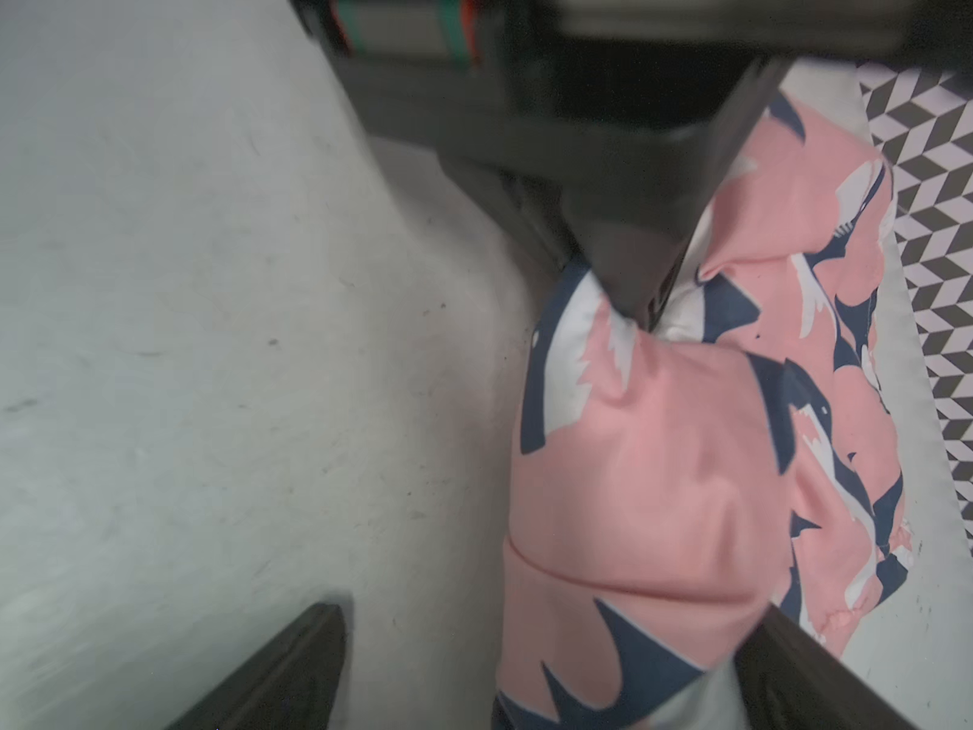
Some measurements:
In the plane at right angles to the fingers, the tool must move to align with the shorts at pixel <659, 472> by 26 millimetres to the right and 38 millimetres up.
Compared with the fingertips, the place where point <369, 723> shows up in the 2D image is lower.
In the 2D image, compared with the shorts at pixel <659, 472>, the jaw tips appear lower.
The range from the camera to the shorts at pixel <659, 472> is 76 millimetres.
